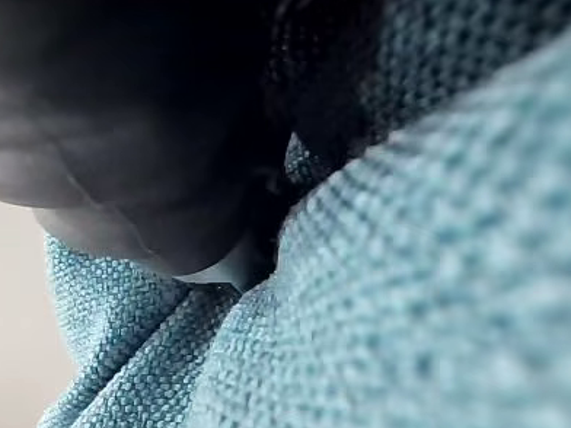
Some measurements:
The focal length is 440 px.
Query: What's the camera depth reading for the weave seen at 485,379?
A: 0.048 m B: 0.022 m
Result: A
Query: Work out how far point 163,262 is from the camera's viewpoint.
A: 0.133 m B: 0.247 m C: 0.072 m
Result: C
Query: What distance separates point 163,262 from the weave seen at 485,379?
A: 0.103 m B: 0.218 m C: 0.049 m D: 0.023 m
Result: C
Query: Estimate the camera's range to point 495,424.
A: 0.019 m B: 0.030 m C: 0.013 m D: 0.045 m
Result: D
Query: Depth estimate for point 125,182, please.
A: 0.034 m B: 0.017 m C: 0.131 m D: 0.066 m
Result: D
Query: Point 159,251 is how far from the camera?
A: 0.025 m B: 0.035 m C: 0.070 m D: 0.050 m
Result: C
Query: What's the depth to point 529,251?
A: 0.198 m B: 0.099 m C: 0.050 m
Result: C
